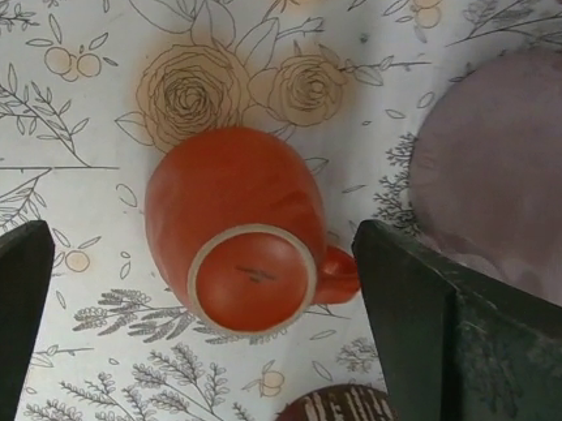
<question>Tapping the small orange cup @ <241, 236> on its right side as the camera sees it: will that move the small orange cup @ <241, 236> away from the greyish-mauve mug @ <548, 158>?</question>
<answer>Yes.</answer>
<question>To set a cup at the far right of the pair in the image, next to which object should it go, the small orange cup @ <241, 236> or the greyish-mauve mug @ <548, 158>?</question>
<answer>The greyish-mauve mug.</answer>
